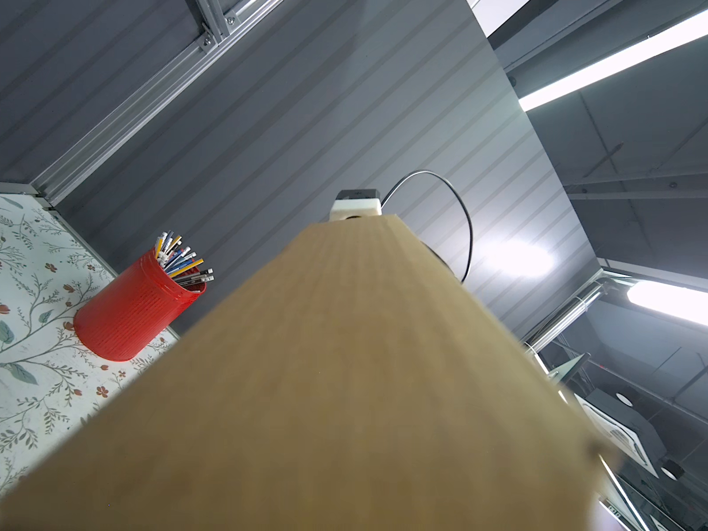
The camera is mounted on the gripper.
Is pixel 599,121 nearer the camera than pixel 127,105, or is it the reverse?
pixel 127,105
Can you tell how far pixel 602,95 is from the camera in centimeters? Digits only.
243.8
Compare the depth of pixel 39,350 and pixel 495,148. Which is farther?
pixel 495,148
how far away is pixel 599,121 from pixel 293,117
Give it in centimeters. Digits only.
299.2
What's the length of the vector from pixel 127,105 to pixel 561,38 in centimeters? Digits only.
270.7
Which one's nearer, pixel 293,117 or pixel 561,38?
pixel 293,117
